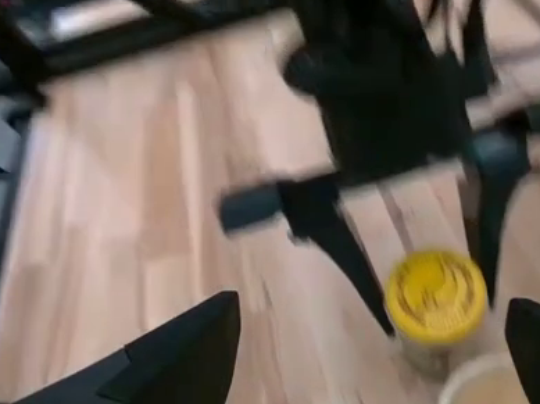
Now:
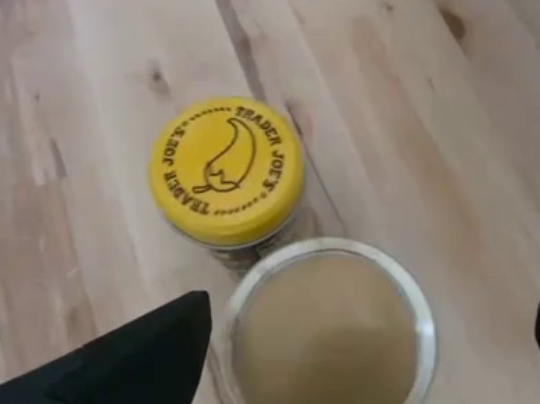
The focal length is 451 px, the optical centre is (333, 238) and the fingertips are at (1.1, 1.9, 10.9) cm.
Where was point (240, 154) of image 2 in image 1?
[446, 288]
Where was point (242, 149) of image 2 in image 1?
[448, 284]
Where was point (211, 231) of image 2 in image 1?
[426, 337]
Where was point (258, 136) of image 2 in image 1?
[457, 278]
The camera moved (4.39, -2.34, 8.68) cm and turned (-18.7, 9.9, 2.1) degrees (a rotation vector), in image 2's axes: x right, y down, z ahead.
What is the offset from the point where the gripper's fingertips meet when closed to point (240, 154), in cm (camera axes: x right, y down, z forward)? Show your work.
Match in image 1: (446, 288)
Lens distortion: small
Without the rotation = (446, 288) rotated by (18.7, -9.9, -2.1) degrees = (366, 137)
Shift in x = 366 - 240 = 126 px
Pixels from centre = 366 - 333 = 33 px
Depth = (focal length * move right - pixels from centre * move ahead) / shift = (451 * 4.39 - 33 * 8.68) / 126 = (1979.89 - 286.44) / 126 = 1693.45 / 126 = 13.4 cm
Right of the camera = (x - centre x) * depth / focal length = (240 - 333) * 13.4 / 451 = -2.8 cm
Down from the camera = (y - centre y) * depth / focal length = (154 - 238) * 13.4 / 451 = -2.5 cm
From the fingertips = (right, down, depth) - fingertips = (-2.8, -2.5, 13.4) - (1.1, 1.9, 10.9) = (-3.9, -4.4, 2.5) cm
Would the fingertips close on that exact spot? no
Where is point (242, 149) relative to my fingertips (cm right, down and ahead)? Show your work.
Match in image 1: (448, 284)
Lens distortion: small
Without the rotation = (448, 284) rotated by (18.7, -9.9, -2.1) degrees = (368, 133)
Shift in x = 368 - 242 = 126 px
Pixels from centre = 368 - 333 = 35 px
Depth = (focal length * move right - pixels from centre * move ahead) / shift = (451 * 4.39 - 35 * 8.68) / 126 = (1979.89 - 303.8) / 126 = 1676.09 / 126 = 13.3 cm
Right of the camera = (x - centre x) * depth / focal length = (242 - 333) * 13.3 / 451 = -2.7 cm
Down from the camera = (y - centre y) * depth / focal length = (149 - 238) * 13.3 / 451 = -2.6 cm
From the fingertips = (right, down, depth) - fingertips = (-2.7, -2.6, 13.3) - (1.1, 1.9, 10.9) = (-3.8, -4.5, 2.4) cm
Would the fingertips close on that exact spot? no
